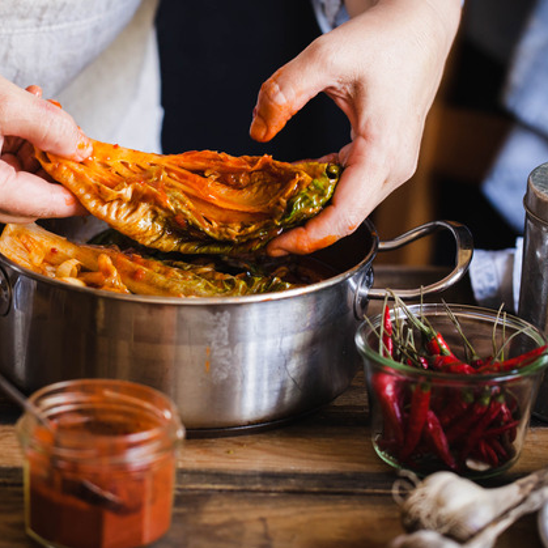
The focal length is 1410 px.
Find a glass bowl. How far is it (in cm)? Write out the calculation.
Pixel: (453, 398)
Edges: (369, 403), (544, 369)
Apparent size = sqrt((544 - 369)^2 + (403 - 369)^2) = 178 px
Physical size: about 10.4 cm
Depth = focal length * physical size / apparent size = 1410 * 10.4 / 178 = 82.4 cm
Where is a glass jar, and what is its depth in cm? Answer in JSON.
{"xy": [100, 466], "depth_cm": 73.6}
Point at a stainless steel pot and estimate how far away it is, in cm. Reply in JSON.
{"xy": [183, 331], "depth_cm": 82.6}
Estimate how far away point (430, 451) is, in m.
0.831
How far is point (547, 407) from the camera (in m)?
0.901
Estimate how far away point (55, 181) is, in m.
0.945
